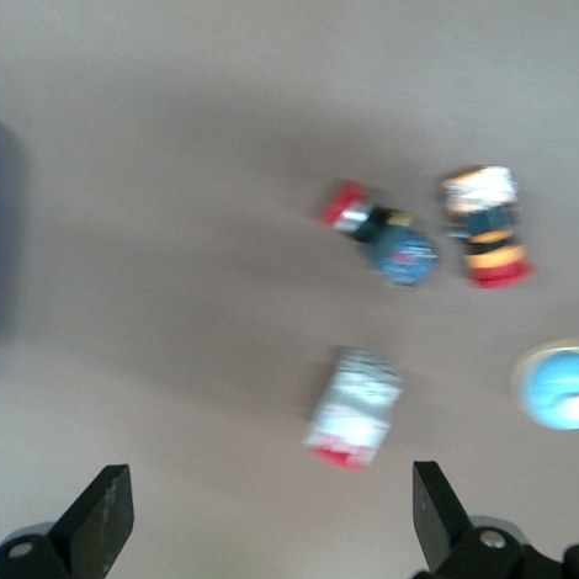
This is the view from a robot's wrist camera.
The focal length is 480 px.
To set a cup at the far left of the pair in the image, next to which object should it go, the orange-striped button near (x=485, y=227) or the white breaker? The white breaker
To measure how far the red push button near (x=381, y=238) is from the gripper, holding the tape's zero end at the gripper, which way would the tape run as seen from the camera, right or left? Right
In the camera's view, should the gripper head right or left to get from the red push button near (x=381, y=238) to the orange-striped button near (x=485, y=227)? Right
